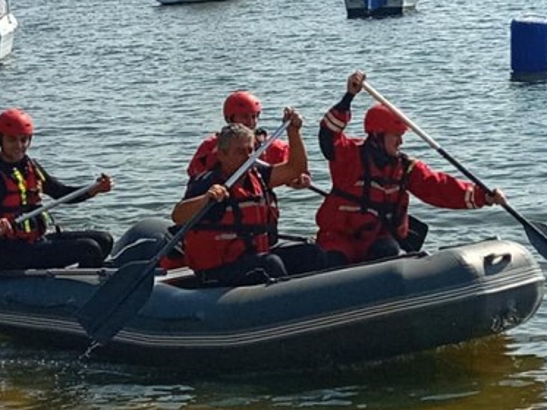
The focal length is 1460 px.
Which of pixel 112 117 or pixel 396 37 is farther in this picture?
pixel 396 37

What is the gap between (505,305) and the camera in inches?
339

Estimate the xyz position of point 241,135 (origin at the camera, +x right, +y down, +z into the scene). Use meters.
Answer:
(-0.19, -0.42, 8.78)

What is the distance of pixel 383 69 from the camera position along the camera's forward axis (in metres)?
26.9

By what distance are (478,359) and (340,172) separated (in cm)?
144

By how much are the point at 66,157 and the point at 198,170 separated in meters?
8.99

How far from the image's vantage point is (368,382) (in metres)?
8.63

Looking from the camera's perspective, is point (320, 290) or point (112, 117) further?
point (112, 117)

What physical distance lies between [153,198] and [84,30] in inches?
1079

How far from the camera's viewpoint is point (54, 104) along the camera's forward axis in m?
23.8

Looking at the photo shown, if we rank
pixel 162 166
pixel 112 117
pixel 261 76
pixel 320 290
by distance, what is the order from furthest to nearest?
1. pixel 261 76
2. pixel 112 117
3. pixel 162 166
4. pixel 320 290

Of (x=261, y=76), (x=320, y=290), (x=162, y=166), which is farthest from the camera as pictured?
(x=261, y=76)

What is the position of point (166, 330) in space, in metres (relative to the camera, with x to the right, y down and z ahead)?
(-0.65, 0.76, 8.89)

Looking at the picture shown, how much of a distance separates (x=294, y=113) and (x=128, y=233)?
2.09 m

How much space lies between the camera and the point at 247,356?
8.72 meters

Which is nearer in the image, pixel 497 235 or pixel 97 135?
pixel 497 235

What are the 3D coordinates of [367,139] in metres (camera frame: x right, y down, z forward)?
(0.58, -0.41, 9.12)

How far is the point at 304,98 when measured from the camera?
2288 cm

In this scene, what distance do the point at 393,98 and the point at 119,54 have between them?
11.7 meters

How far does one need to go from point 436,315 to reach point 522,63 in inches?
603

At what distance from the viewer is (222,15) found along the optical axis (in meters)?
45.1

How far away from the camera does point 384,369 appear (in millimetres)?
8779

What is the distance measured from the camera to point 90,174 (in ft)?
55.2
